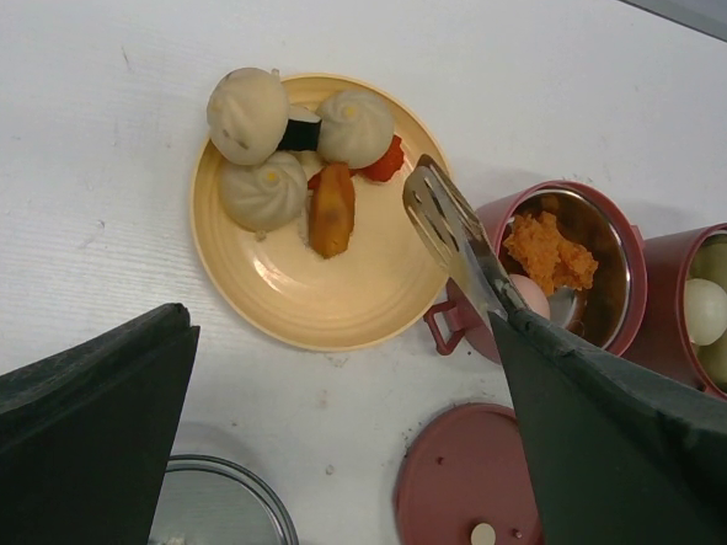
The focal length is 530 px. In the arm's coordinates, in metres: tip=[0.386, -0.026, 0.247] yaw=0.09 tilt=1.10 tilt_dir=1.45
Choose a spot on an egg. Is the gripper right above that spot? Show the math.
Egg: pixel (706, 302)
Spot straight below the gripper: (232, 336)
Error right in the image ≈ 0.382 m
Error up in the image ≈ 0.032 m
Image right, in the arm's axes = (cos(yaw), sin(yaw)) = (cos(0.09), sin(0.09)) = (0.996, 0.090)
Image up, in the arm's axes = (-sin(yaw), cos(yaw)) = (-0.090, 0.996)
Move = error right × image right + error up × image up = 0.382 × (0.996, 0.090) + 0.032 × (-0.090, 0.996) = (0.378, 0.066) m
Goal = tip + move = (0.386, -0.026) + (0.378, 0.066) = (0.764, 0.040) m
Distance to move = √(0.378² + 0.066²) = 0.384 m
Lined up (within 0.02 m)? 0.384 ≥ 0.02, so no
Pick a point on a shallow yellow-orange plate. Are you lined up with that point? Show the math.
Shallow yellow-orange plate: pixel (336, 304)
Spot straight below the gripper: (232, 336)
Error right in the image ≈ 0.073 m
Error up in the image ≈ 0.023 m
Image right, in the arm's axes = (cos(yaw), sin(yaw)) = (cos(0.09), sin(0.09)) = (0.996, 0.090)
Image up, in the arm's axes = (-sin(yaw), cos(yaw)) = (-0.090, 0.996)
Move = error right × image right + error up × image up = 0.073 × (0.996, 0.090) + 0.023 × (-0.090, 0.996) = (0.071, 0.029) m
Goal = tip + move = (0.386, -0.026) + (0.071, 0.029) = (0.457, 0.003) m
Distance to move = √(0.071² + 0.029²) = 0.077 m
Lined up (within 0.02 m)? 0.077 ≥ 0.02, so no
